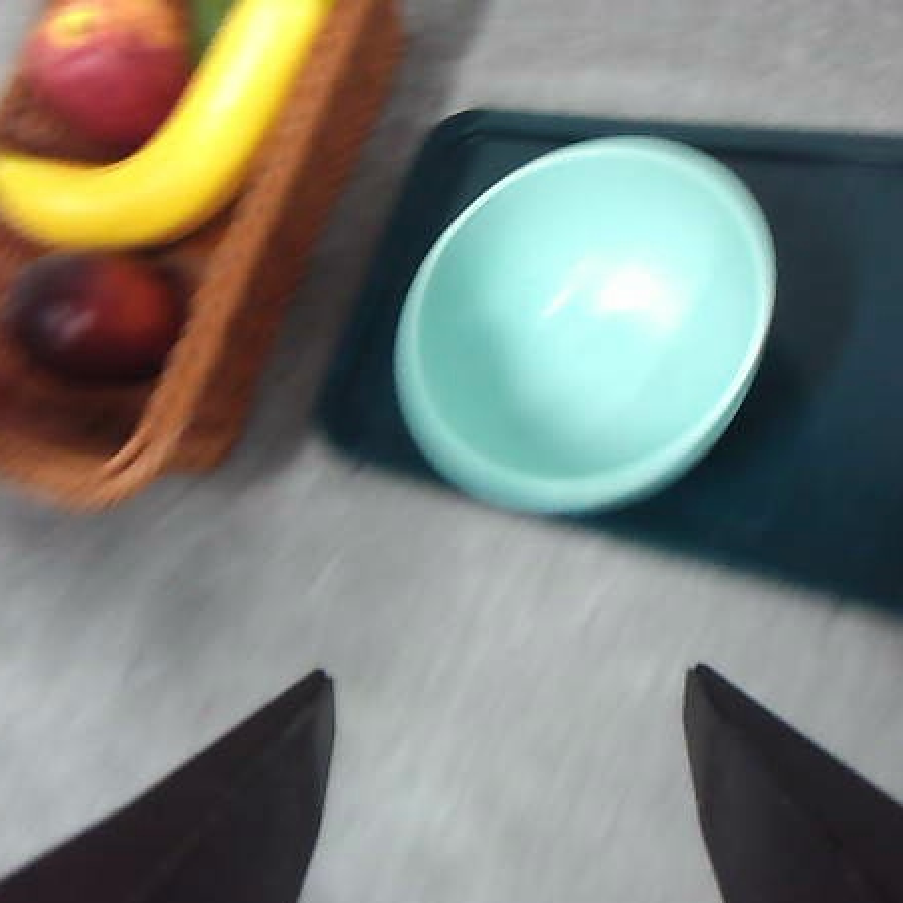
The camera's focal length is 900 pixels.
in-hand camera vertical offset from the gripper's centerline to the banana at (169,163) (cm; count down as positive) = -6
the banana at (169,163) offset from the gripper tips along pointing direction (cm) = 31
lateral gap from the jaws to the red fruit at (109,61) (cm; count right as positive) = -17
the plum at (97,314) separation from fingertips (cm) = 31
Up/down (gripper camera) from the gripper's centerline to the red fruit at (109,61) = up
